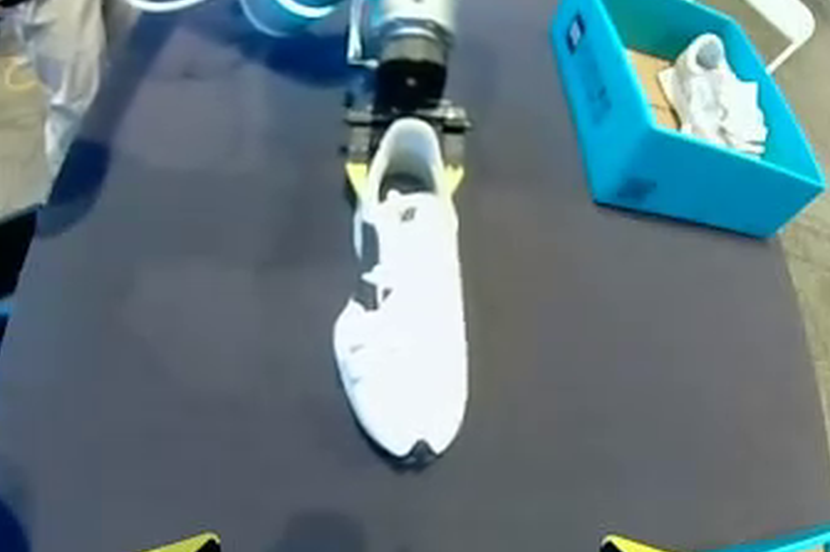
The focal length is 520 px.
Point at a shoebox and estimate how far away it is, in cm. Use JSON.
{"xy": [756, 199], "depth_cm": 53.3}
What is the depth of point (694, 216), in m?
0.582
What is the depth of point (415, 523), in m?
0.429
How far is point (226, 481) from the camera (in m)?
0.416
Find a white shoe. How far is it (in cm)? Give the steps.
Location: (405, 323)
Opposite edges: (351, 295), (460, 286)
Size in the image = sqrt((460 - 351)^2 + (295 - 286)^2) = 109 px
Real size: about 9.0 cm
Distance from the camera = focal length * real size / size in the image = 520 * 9.0 / 109 = 42.9 cm
